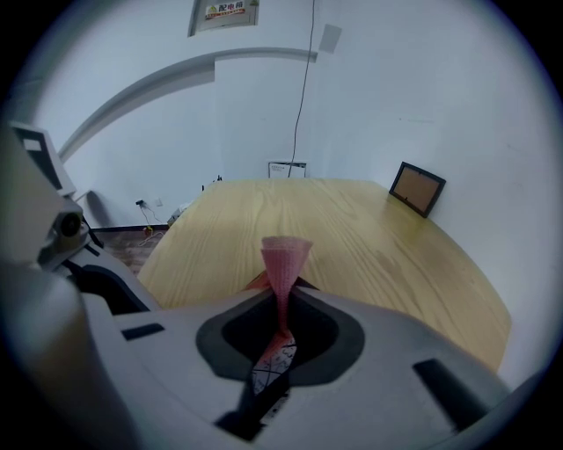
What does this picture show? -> A wide-angle view from a robot's wrist or gripper shows a pink item at the gripper in front of a light wooden table, with pale walls around it.
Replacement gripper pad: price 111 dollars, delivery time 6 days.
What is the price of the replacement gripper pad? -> 111 dollars
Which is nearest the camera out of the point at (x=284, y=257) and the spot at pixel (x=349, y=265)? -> The point at (x=284, y=257)
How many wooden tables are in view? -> There is one wooden table.
